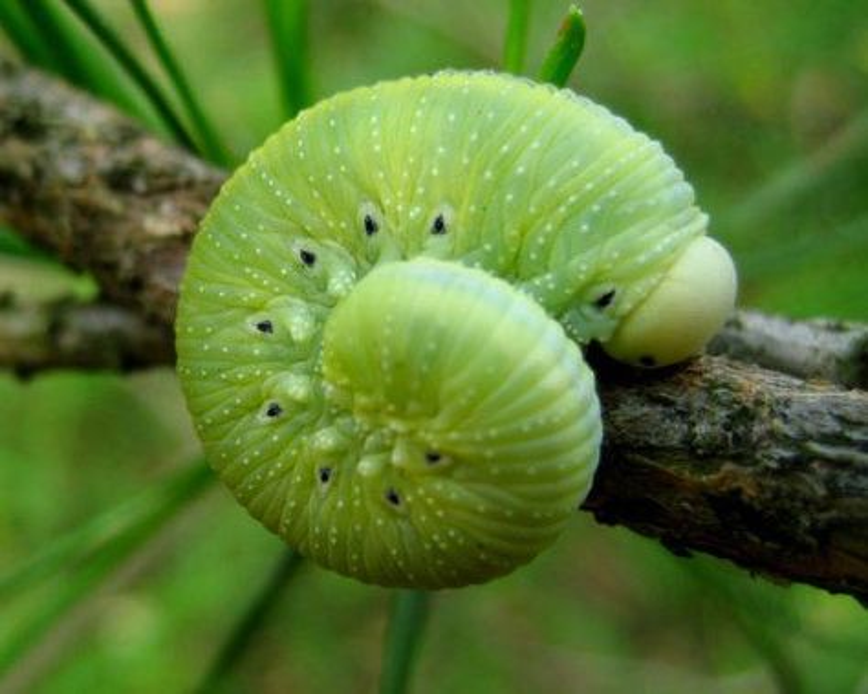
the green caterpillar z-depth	0.052m
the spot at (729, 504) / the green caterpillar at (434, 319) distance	0.010m
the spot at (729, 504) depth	0.052m
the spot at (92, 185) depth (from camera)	0.068m
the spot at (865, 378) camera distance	0.060m
